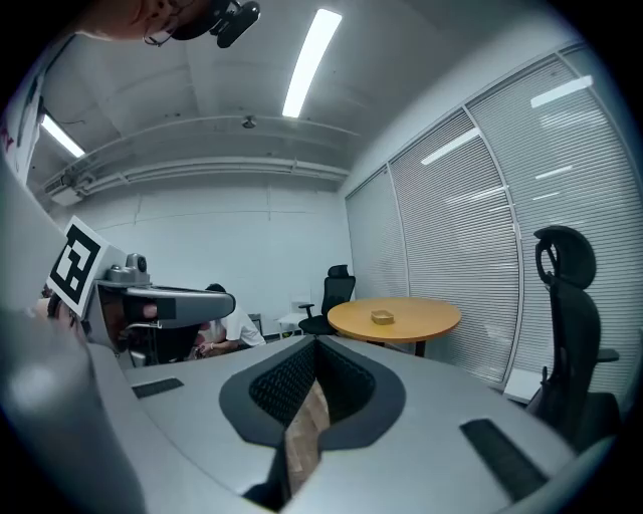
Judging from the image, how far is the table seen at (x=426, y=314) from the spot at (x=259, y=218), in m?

about 2.26 m

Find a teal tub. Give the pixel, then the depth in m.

not found

